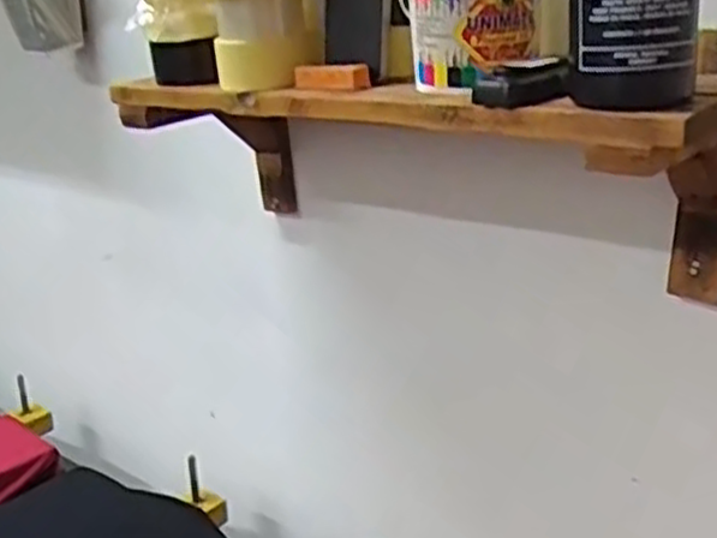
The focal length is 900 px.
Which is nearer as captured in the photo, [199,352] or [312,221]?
[312,221]

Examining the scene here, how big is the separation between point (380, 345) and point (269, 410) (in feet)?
0.782

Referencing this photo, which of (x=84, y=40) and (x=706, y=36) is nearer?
(x=706, y=36)

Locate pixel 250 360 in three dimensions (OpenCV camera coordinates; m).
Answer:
(-0.181, 0.153, 1.500)

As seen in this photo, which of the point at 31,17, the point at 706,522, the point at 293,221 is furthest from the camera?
the point at 31,17

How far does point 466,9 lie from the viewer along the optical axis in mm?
755

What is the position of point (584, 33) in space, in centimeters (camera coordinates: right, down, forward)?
(16.4, -17.2, 65.7)

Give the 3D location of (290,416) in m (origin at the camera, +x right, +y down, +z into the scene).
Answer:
(-0.112, 0.241, 1.474)

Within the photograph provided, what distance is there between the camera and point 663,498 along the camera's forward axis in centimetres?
113.1

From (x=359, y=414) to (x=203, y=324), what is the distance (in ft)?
1.019

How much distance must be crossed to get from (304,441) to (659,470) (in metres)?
0.569

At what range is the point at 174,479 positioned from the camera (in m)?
1.563

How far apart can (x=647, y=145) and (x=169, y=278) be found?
3.409ft

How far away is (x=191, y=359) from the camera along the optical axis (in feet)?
5.066

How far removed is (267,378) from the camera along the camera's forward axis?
148.9cm

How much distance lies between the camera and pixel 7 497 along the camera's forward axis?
1.369 metres

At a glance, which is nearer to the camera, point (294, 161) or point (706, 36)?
point (706, 36)

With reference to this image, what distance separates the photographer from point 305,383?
1.467 metres

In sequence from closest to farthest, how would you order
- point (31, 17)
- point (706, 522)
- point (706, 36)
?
point (706, 36)
point (706, 522)
point (31, 17)

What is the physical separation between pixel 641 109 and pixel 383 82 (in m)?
0.275

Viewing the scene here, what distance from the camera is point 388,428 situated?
1429 mm

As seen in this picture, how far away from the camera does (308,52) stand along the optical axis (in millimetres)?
963

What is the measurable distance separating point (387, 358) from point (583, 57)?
31.53 inches
